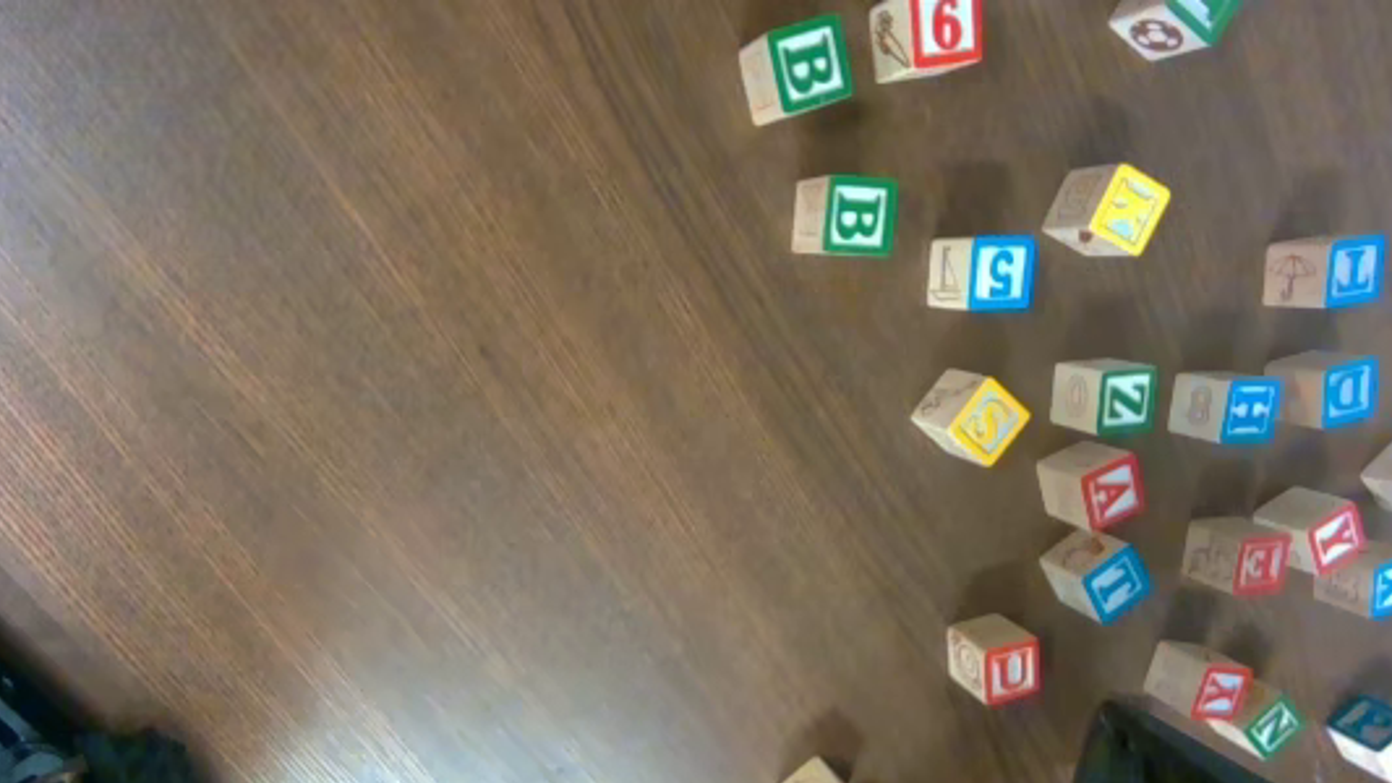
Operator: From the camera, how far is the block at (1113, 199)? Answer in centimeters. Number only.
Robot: 36.0
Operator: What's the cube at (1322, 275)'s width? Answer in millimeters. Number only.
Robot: 31
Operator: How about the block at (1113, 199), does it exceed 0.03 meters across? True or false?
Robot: True.
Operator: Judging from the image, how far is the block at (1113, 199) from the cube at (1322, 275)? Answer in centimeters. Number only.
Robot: 12.6
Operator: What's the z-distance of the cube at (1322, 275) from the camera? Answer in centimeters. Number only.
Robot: 39.4
